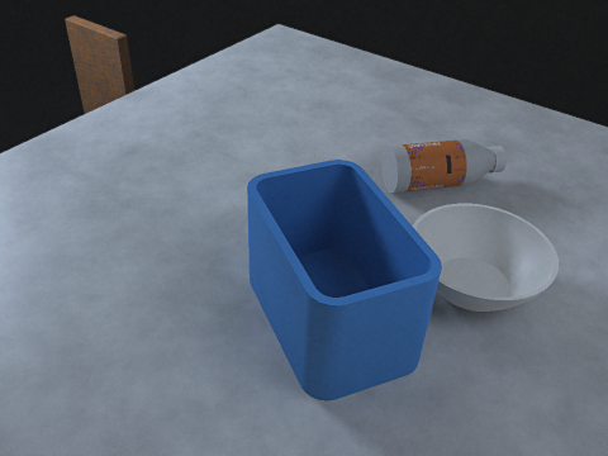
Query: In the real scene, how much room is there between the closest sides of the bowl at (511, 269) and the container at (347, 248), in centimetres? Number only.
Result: 2.5
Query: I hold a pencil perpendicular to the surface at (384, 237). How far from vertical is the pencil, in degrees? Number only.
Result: 90
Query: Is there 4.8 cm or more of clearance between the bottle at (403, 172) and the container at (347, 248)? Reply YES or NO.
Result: YES
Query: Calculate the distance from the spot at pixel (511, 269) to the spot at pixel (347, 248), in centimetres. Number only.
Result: 15.8
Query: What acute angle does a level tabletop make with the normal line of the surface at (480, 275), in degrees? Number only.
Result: 90
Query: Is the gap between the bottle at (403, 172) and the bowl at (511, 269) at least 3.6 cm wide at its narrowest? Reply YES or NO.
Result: YES
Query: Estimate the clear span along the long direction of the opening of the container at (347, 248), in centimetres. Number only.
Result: 15.0
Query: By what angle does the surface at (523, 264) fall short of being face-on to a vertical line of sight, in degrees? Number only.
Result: 53
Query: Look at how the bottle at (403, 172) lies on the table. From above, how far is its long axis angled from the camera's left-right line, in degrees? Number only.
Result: 13
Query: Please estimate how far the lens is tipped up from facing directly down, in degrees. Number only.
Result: 51
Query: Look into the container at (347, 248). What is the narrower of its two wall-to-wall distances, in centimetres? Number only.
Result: 9.1
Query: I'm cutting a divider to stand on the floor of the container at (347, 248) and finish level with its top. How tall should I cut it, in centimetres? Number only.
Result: 9.8
